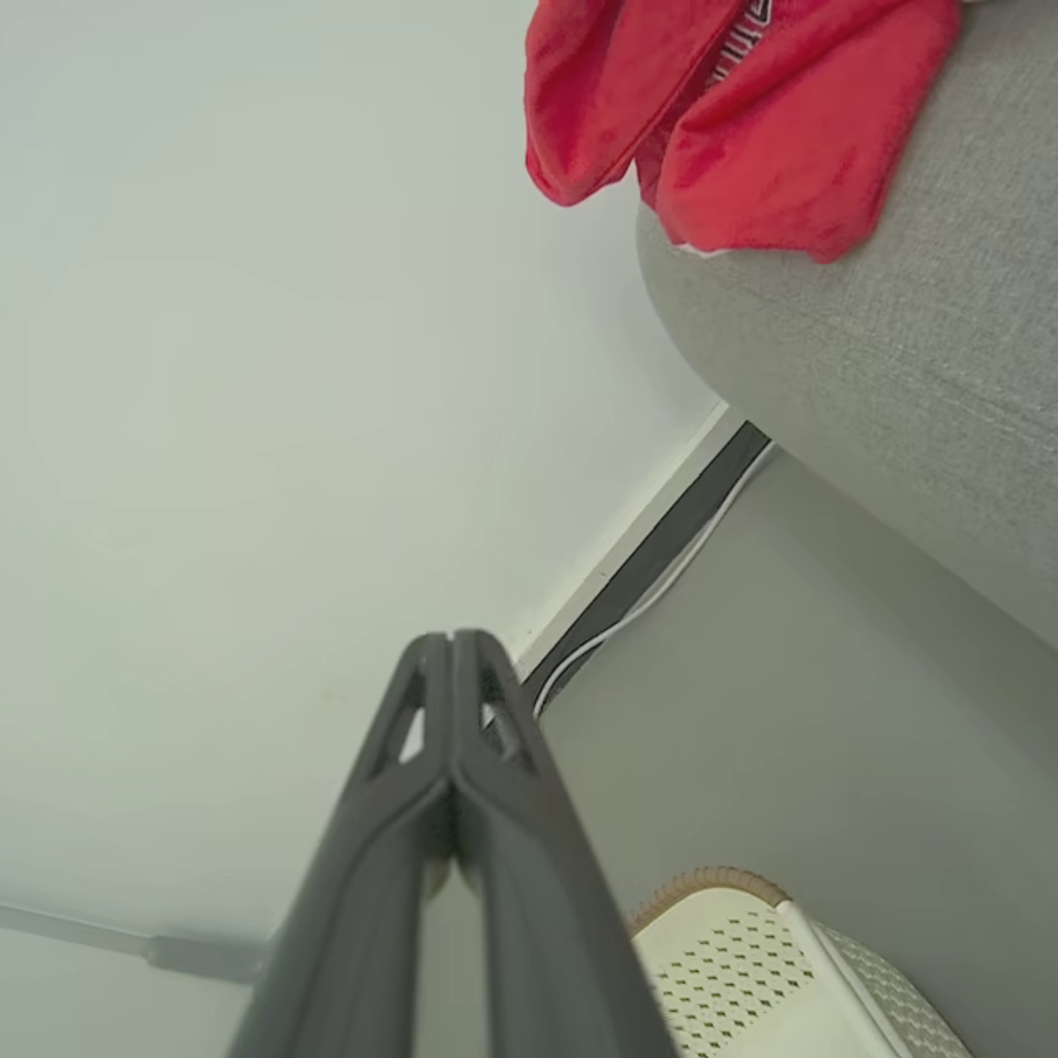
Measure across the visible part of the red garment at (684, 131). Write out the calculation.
Physical span ≈ 11.9 cm
Edge pixels: (529, 131), (908, 131)
Apparent span = 908 − 529 = 379 px
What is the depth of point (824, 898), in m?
0.458
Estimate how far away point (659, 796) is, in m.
0.589
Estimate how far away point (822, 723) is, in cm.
50.2
